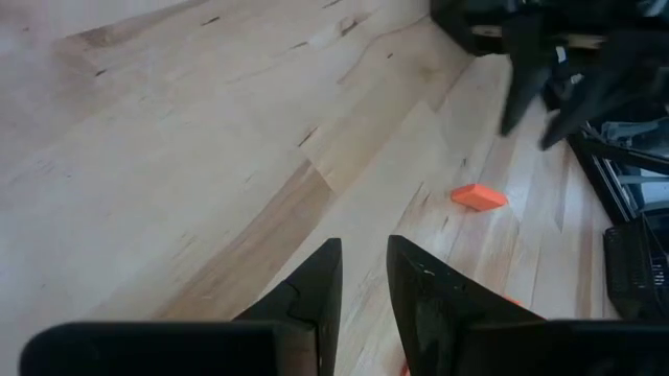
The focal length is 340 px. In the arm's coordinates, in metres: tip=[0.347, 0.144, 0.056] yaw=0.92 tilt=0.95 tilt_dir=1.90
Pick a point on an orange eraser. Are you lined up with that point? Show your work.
Orange eraser: at (473, 194)
Spot straight below the gripper: (268, 276)
Offset right in the picture ≈ 0.174 m
Offset up in the picture ≈ 0.081 m
Picture right, in the arm's axes = (cos(yaw), sin(yaw)) = (cos(0.92), sin(0.92)) = (0.606, 0.796)
Picture up, in the arm's axes = (-sin(yaw), cos(yaw)) = (-0.796, 0.606)
Move = offset right × picture right + offset up × picture up = 0.174 × (0.606, 0.796) + 0.081 × (-0.796, 0.606) = (0.041, 0.188) m
Target = tip + move = (0.347, 0.144) + (0.041, 0.188) = (0.388, 0.332) m
Length of the move = √(0.041² + 0.188²) = 0.192 m
Lined up (within 0.02 m)? 0.192 ≥ 0.02, so no
